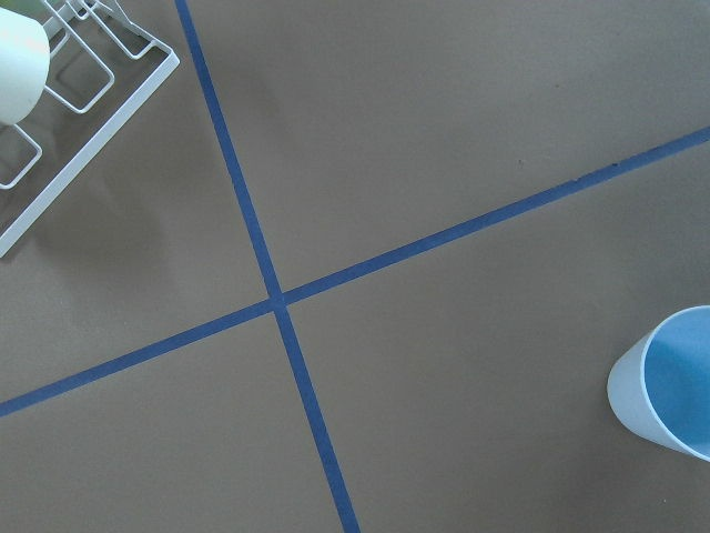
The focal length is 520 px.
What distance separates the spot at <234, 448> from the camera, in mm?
About 349mm

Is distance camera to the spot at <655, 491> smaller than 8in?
No

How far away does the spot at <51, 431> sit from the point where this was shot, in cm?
About 36.8cm

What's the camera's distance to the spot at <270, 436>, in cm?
About 34.9cm

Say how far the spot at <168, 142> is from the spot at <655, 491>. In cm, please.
About 42.8cm

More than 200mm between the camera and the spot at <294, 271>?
Yes

